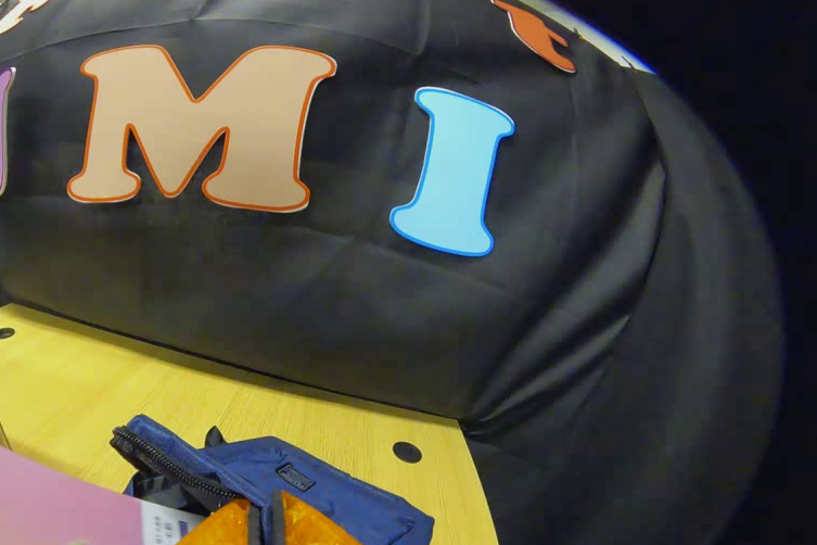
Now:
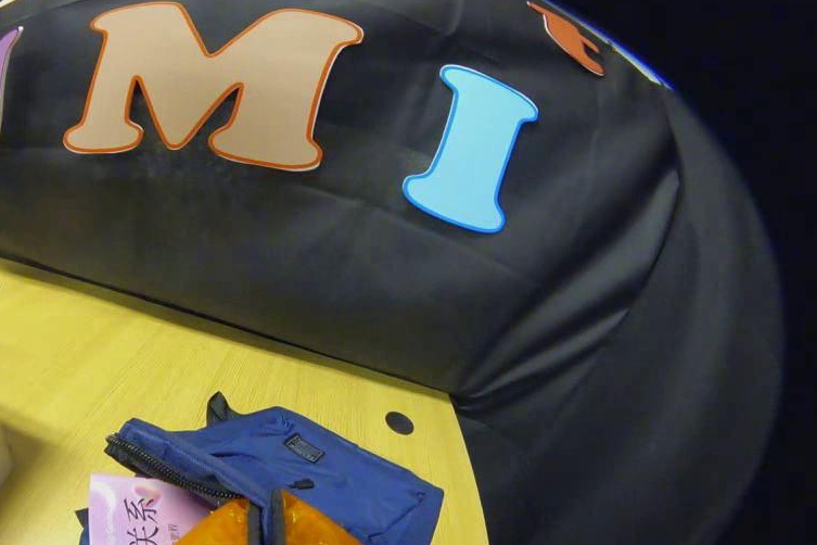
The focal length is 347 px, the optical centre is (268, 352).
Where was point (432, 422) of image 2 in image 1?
[441, 450]
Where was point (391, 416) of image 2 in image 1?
[398, 446]
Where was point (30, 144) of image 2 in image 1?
[36, 192]
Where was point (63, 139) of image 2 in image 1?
[67, 188]
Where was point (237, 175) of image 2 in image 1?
[231, 219]
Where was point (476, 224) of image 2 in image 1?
[466, 249]
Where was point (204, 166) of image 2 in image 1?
[200, 212]
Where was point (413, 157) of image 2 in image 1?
[398, 188]
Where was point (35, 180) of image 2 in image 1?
[42, 227]
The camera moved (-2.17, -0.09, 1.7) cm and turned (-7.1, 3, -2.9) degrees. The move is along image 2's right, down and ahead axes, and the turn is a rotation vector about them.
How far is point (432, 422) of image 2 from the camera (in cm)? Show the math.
Same point in image 1: (441, 450)
Lens distortion: too large to triangulate
Estimated depth ≈ 55.5 cm
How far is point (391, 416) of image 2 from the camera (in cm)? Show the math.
Same point in image 1: (398, 446)
Lens distortion: too large to triangulate
Estimated depth ≈ 54.2 cm
